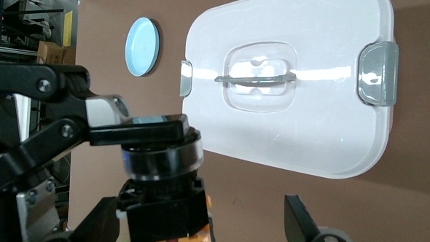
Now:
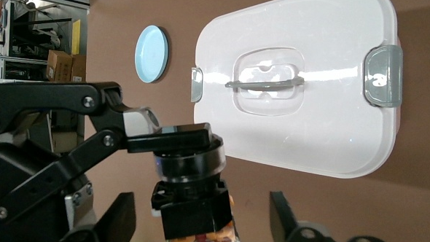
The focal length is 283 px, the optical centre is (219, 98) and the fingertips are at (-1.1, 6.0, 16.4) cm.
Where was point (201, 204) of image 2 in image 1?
[173, 205]
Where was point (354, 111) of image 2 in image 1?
[347, 109]
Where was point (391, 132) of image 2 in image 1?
[384, 132]
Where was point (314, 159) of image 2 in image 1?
[304, 158]
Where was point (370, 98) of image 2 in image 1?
[364, 96]
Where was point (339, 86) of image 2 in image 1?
[332, 83]
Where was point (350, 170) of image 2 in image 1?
[341, 171]
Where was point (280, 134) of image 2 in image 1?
[270, 131]
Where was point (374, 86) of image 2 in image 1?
[369, 84]
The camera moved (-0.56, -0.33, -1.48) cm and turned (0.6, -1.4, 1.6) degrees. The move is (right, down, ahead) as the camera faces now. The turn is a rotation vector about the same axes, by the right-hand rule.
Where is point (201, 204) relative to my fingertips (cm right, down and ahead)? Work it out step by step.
Match in image 1: (173, 205)
Lens distortion: small
With the camera's turn undone = (173, 205) rotated by (-0.6, 1.4, -1.6) degrees = (183, 209)
Parallax in x = 183 - 201 = -18 px
Pixels from centre = 183 - 219 = -36 px
Depth = (focal length * move right - pixels from centre * move ahead) / parallax = (283 * (-0.56) - (-36) * (-1.48)) / (-18) = (-158.48 - 53.28) / (-18) = -211.76 / (-18) = 11.8 cm
Right of the camera = (x - centre x) * depth / focal length = (201 - 219) * 11.8 / 283 = -0.8 cm
Down from the camera = (y - centre y) * depth / focal length = (204 - 98) * 11.8 / 283 = 4.4 cm
From the fingertips = (right, down, depth) - fingertips = (-0.8, 4.4, 11.8) - (-1.1, 6.0, 16.4) = (0.3, -1.6, -4.6) cm
Would closing now pinch that exact spot? no
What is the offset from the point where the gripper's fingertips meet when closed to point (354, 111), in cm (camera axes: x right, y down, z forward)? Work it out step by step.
Match in image 1: (347, 109)
Lens distortion: small
With the camera's turn undone = (347, 109) rotated by (-0.6, 1.4, -1.6) degrees = (356, 108)
Parallax in y = 108 - 111 = -3 px, too small to triangulate
Estimated depth ~ 31.9 cm
Right of the camera = (x - centre x) * depth / focal length = (354 - 219) * 31.9 / 283 = 15.2 cm
Down from the camera = (y - centre y) * depth / focal length = (111 - 98) * 31.9 / 283 = 1.5 cm
From the fingertips = (right, down, depth) - fingertips = (15.2, 1.5, 31.9) - (-1.1, 6.0, 16.4) = (16.3, -4.5, 15.5) cm
Would closing now pinch that exact spot? no
